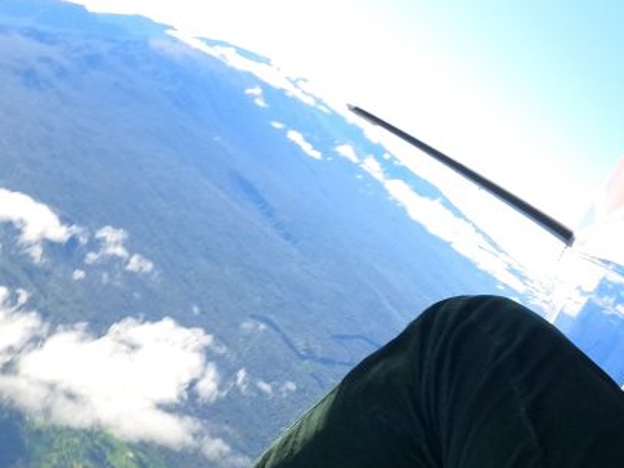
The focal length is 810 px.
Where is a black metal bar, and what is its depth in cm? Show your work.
Pixel: (476, 178)
Edges: (350, 106), (574, 237)
Size in pixels = sqrt((574 - 350)^2 + (237 - 106)^2) = 259 px
Actual size: about 111.3 cm
Depth = focal length * actual size / size in pixels = 810 * 111.3 / 259 = 348.1 cm
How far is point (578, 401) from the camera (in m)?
0.633
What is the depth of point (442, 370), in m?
0.655
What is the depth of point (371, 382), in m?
0.690
